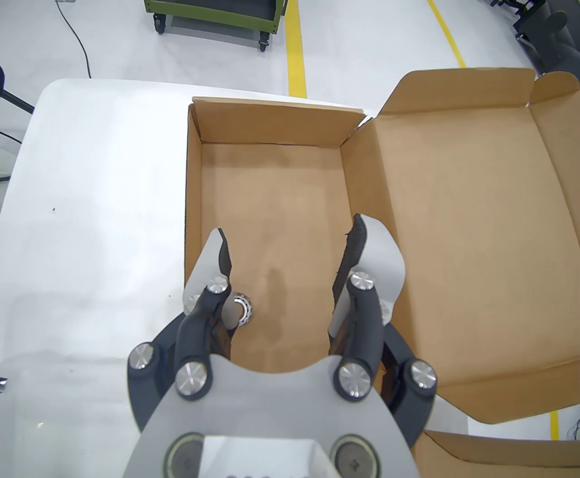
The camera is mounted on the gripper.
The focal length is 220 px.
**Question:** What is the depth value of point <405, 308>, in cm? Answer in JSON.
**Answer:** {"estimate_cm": 21.6}

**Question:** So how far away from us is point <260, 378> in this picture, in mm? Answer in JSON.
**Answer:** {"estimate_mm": 58}

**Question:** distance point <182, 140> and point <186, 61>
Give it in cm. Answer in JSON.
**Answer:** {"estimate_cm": 107.9}

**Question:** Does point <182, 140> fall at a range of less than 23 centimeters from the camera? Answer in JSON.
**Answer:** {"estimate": false}

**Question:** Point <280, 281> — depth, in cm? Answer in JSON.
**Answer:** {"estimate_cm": 25.9}

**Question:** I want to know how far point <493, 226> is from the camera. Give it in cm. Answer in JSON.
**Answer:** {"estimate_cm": 21.9}

